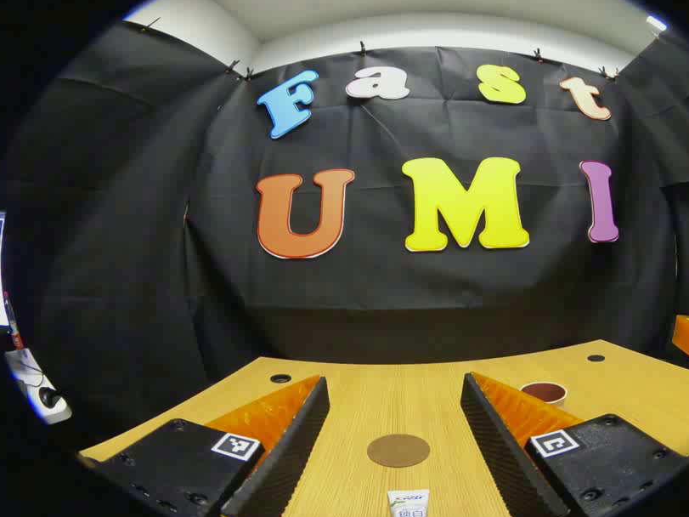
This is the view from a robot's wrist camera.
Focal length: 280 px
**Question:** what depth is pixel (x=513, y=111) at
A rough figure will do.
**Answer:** 64 cm.

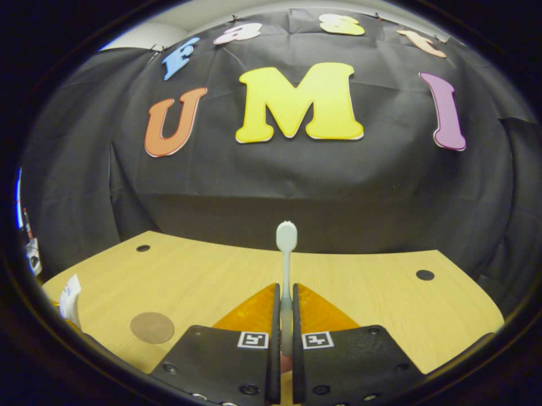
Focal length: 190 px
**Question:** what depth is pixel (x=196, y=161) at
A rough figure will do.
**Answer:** 53 cm.

